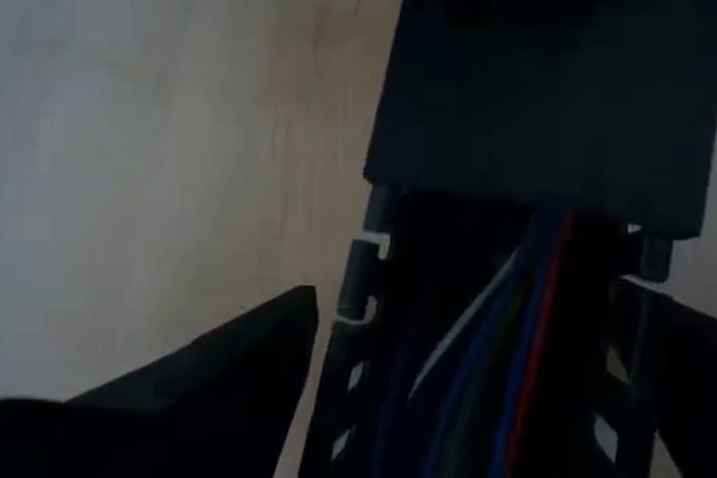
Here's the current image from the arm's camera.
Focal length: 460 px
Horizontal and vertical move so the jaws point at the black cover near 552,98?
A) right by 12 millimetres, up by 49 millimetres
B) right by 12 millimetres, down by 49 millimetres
A)
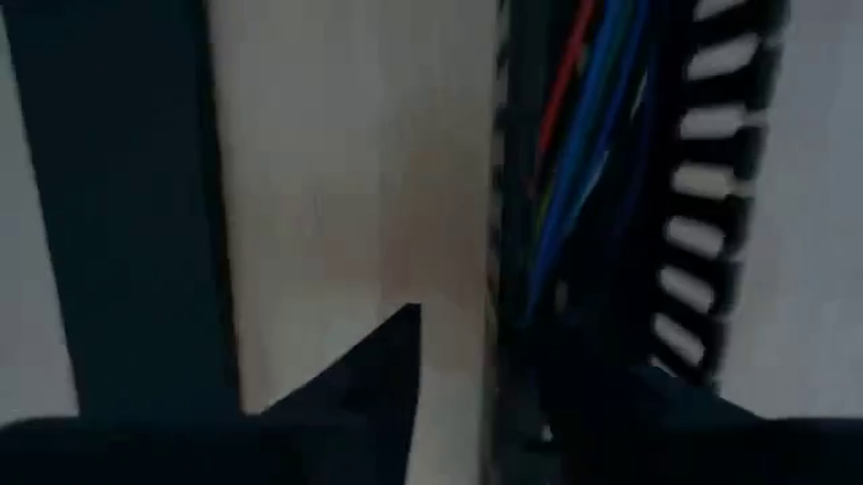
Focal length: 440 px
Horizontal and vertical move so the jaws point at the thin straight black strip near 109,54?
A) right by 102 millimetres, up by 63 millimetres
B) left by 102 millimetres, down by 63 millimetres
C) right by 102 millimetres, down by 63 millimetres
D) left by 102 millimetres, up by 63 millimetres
D)
